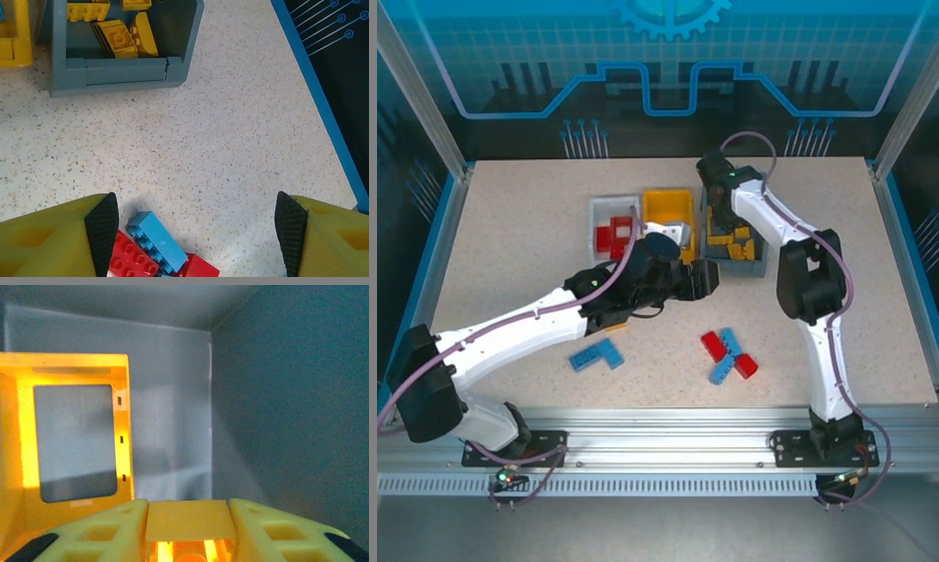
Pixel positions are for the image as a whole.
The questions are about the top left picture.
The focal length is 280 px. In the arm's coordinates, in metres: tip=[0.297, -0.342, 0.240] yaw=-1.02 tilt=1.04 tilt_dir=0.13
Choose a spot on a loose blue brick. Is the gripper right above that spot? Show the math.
Loose blue brick: at (153, 239)
Spot straight below the gripper: (63, 223)
Error right in the image ≈ 0.081 m
Error up in the image ≈ -0.012 m
Image right, in the arm's axes = (cos(yaw), sin(yaw)) = (cos(-1.02), sin(-1.02)) = (0.523, -0.852)
Image up, in the arm's axes = (-sin(yaw), cos(yaw)) = (0.852, 0.523)
Move = error right × image right + error up × image up = 0.081 × (0.523, -0.852) + (-0.012) × (0.852, 0.523) = (0.032, -0.075) m
Target = tip + move = (0.297, -0.342) + (0.032, -0.075) = (0.329, -0.417) m
Length of the move = √(0.032² + (-0.075)²) = 0.082 m
Lined up (within 0.02 m)? 0.082 ≥ 0.02, so no
